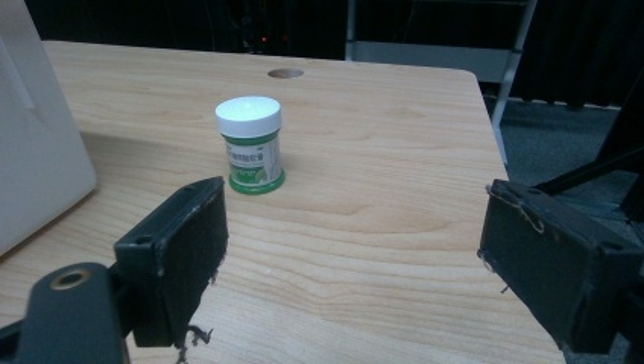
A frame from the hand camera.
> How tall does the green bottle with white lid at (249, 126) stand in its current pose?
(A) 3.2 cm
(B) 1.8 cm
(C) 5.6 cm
C
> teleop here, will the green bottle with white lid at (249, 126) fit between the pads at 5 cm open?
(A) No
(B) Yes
B
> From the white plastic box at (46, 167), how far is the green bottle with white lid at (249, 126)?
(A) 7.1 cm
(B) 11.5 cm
B
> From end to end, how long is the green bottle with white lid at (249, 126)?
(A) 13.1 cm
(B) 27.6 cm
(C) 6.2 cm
C
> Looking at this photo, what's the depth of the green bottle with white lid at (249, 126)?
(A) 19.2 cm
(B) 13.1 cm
A
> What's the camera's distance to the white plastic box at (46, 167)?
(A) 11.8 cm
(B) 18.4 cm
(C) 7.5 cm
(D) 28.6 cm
B
